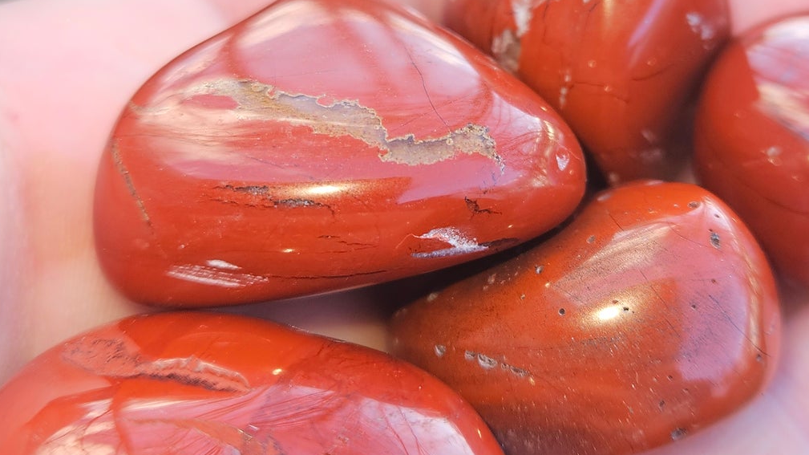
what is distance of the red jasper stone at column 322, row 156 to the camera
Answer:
about 12.8 cm
